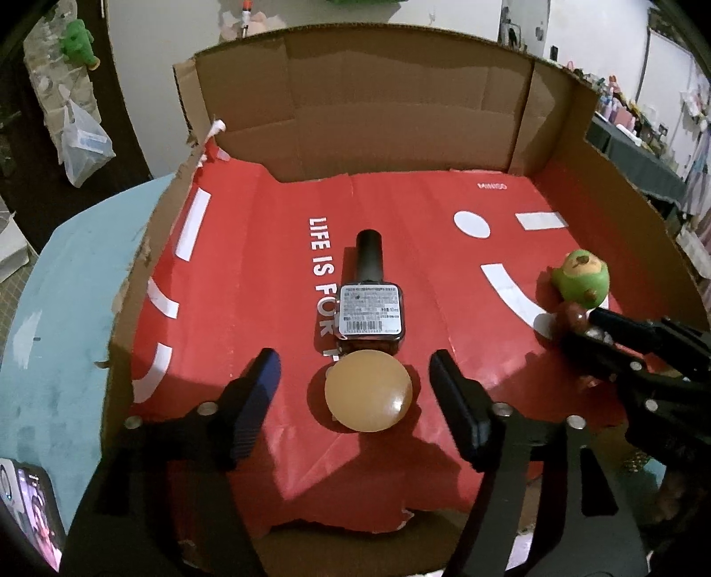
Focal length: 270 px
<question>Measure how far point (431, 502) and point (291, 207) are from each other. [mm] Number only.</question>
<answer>214</answer>
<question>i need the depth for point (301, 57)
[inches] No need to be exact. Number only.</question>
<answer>6</answer>
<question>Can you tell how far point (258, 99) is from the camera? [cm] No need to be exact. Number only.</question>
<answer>16</answer>
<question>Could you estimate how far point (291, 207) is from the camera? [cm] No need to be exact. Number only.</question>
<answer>21</answer>
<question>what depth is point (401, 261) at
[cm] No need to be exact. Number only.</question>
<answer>17</answer>
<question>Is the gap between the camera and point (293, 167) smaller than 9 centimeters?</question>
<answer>no</answer>
